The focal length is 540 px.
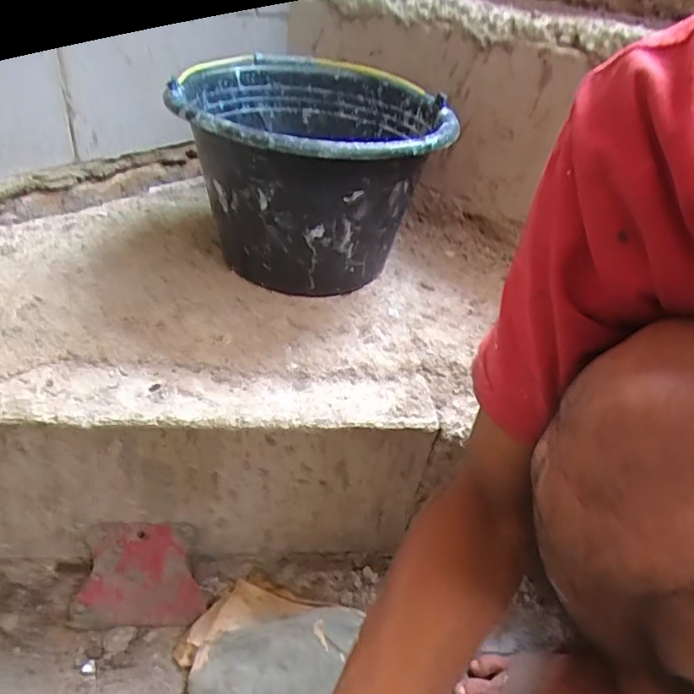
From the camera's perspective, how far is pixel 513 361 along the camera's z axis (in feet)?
1.057

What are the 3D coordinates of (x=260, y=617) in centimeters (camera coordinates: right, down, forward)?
(-8.3, 26.0, 51.4)

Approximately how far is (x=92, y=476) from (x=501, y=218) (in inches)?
22.11

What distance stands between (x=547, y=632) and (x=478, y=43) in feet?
2.154

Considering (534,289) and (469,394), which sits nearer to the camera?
(534,289)

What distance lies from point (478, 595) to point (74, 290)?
0.493 m

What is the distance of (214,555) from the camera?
56.7 centimetres

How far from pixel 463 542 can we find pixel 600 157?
25.2 cm

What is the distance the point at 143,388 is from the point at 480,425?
11.46 inches

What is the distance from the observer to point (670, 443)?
0.201 metres

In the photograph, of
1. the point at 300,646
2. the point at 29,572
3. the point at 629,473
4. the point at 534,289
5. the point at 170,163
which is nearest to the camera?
the point at 629,473

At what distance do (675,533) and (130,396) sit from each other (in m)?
0.410

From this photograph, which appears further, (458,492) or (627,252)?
(458,492)

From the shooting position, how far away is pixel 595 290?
261 millimetres

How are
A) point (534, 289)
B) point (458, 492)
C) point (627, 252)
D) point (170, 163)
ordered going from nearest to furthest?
1. point (627, 252)
2. point (534, 289)
3. point (458, 492)
4. point (170, 163)

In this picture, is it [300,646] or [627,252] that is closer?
[627,252]

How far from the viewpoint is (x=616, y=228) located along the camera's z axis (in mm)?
245

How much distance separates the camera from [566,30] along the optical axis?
577mm

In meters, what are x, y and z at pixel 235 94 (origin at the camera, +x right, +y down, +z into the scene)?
(-0.138, -0.312, 0.663)

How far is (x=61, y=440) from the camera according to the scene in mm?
446

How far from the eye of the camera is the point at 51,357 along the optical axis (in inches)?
19.27

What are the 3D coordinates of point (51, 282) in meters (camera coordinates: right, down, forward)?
(-0.319, -0.070, 0.578)

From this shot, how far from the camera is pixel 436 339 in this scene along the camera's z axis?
559mm
